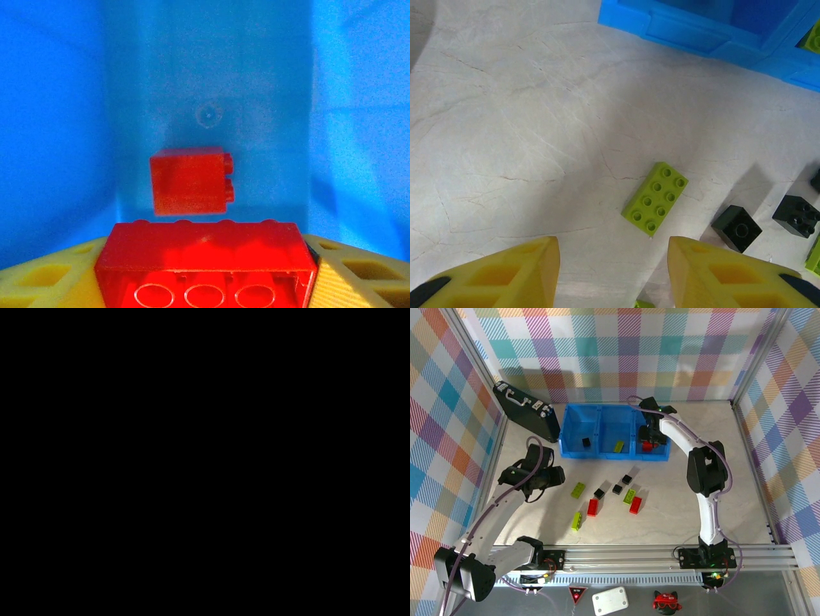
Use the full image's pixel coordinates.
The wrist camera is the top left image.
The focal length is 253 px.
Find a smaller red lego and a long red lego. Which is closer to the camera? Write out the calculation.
Smaller red lego: at (190, 181), depth: about 13.0 cm
Long red lego: at (205, 253), depth: about 7.1 cm
Comparison: 7.1 < 13.0
Closer: long red lego
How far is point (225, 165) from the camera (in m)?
0.132
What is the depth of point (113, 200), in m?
0.161
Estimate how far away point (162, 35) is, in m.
0.151
